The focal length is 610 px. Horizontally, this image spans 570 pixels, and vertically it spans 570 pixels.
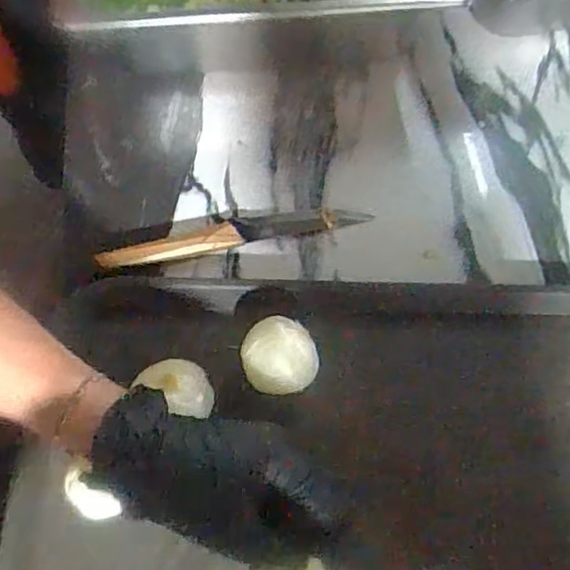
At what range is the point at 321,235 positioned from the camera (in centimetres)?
48.6

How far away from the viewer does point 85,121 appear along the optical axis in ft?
1.717

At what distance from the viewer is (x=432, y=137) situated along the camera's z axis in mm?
535

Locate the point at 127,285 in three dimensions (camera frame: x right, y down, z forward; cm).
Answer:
(-11.6, 0.0, 44.9)

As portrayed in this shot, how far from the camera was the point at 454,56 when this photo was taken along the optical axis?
1.850 feet

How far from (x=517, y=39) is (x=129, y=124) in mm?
368

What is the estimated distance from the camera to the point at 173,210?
497mm

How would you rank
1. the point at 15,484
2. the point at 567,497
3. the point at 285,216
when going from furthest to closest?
the point at 285,216 → the point at 567,497 → the point at 15,484

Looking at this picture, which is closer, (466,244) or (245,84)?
(466,244)

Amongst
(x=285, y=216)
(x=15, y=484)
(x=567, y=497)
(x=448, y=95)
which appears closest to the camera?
(x=15, y=484)

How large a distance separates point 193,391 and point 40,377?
108mm

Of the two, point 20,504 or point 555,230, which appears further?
point 555,230

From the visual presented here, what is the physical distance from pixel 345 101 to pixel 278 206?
0.127 meters

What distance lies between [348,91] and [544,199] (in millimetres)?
196

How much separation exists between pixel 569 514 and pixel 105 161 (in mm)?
443

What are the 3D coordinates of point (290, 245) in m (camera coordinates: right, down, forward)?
(0.004, -0.031, 0.482)

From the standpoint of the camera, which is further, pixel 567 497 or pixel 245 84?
pixel 245 84

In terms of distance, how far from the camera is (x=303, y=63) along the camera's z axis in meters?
0.554

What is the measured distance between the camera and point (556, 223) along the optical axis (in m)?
0.503

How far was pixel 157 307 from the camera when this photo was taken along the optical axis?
45.4cm

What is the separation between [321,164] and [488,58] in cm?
19.6

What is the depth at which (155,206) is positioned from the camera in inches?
19.78

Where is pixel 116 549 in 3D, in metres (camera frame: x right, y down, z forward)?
(-0.111, 0.175, 0.401)
